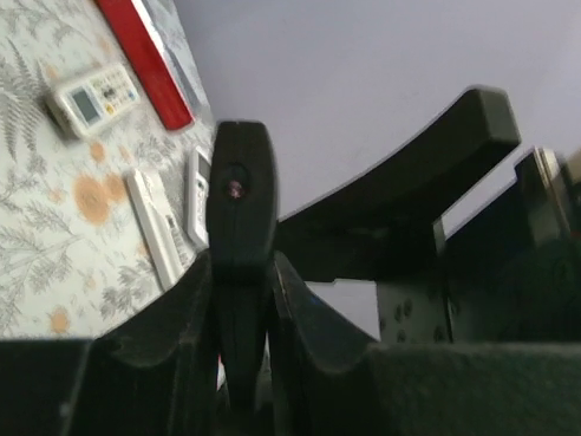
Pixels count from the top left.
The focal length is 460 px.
Q1. Would pixel (167, 264) be farther from the viewpoint than pixel (308, 17)? Return a boolean.
A1. false

Q2. Could you estimate how far pixel (493, 320) is from the camera?
A2. around 13.7 centimetres

Q3. Distance of pixel (519, 156) relative to pixel (167, 264)?
A3. around 54.0 centimetres

Q4. If I'm looking through this camera, how far away is pixel (405, 407)?
A4. around 3.2 centimetres

Q5. depth check: pixel (463, 114) beyond pixel (269, 50)? Return a boolean.
A5. false

